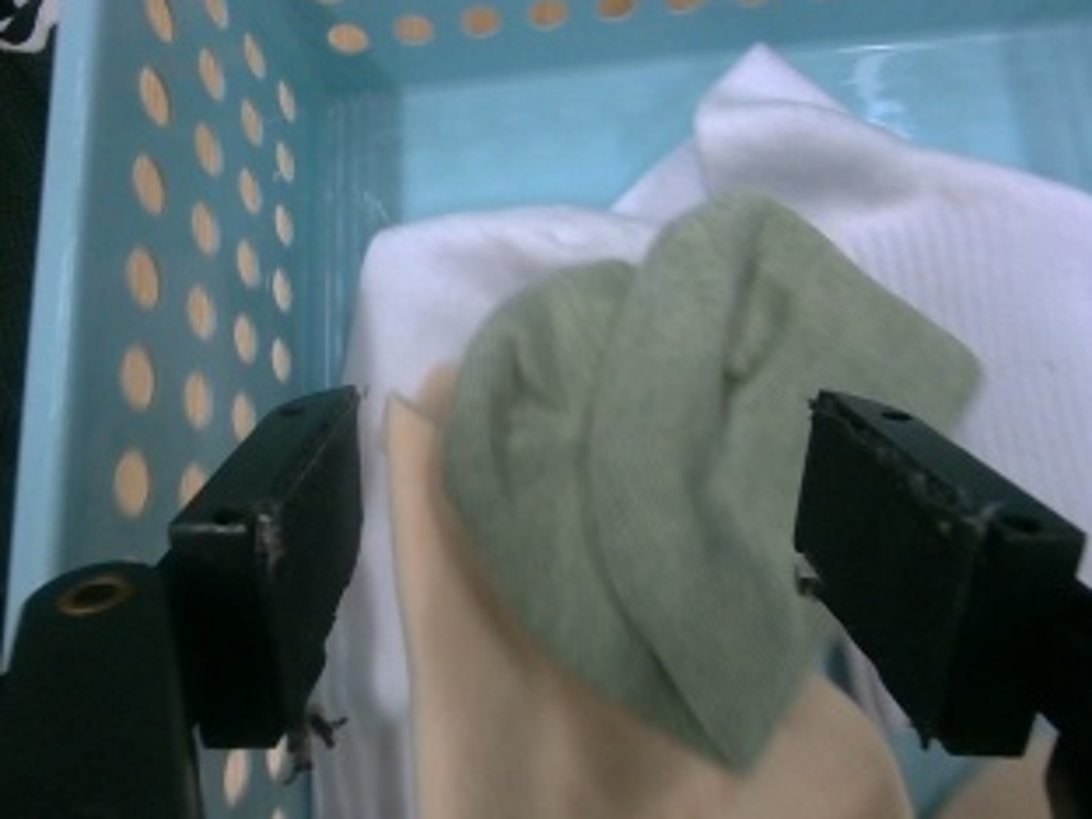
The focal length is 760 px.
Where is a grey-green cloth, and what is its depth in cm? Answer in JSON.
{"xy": [645, 372], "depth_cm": 13.9}
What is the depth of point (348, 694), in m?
0.150
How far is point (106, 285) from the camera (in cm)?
10.4
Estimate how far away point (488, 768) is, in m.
0.128
